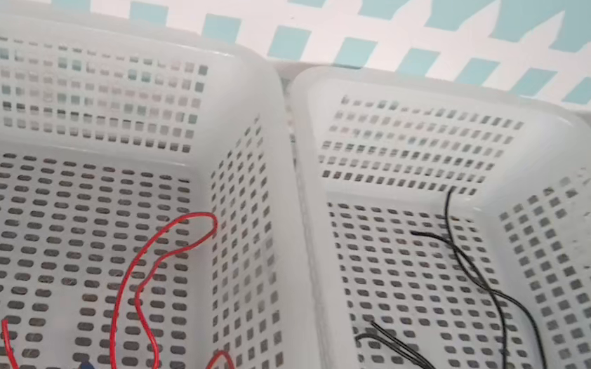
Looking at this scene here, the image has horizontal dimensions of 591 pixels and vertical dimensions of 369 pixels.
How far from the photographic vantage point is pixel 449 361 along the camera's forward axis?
38.9 cm

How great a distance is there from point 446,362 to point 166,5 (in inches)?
12.98

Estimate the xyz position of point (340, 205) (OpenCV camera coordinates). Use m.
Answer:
(0.035, 0.016, 0.435)

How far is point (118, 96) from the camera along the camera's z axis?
1.117 ft

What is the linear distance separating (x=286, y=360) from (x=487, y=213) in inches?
12.11

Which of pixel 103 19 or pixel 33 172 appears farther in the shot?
pixel 33 172

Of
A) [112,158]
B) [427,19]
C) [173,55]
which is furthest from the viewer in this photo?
[427,19]

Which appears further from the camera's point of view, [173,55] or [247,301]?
[173,55]

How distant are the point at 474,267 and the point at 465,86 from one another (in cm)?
14.3

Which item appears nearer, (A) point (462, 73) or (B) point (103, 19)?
(B) point (103, 19)

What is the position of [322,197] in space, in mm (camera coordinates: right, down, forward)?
(13, 7, 297)

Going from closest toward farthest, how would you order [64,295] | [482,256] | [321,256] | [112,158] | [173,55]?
[321,256] → [64,295] → [173,55] → [112,158] → [482,256]

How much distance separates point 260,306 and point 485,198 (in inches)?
11.31

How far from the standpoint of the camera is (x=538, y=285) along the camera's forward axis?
0.441 meters

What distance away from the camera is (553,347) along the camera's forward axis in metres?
0.421

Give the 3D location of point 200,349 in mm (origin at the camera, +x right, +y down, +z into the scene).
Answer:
(-66, 104, 314)

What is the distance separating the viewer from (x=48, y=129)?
13.59 inches

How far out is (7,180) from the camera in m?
0.321

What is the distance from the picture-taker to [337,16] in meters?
0.393

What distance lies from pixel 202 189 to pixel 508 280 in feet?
0.895

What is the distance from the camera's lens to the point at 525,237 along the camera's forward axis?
460 millimetres

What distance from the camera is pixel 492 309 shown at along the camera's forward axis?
43.3cm

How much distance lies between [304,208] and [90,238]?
0.160 m
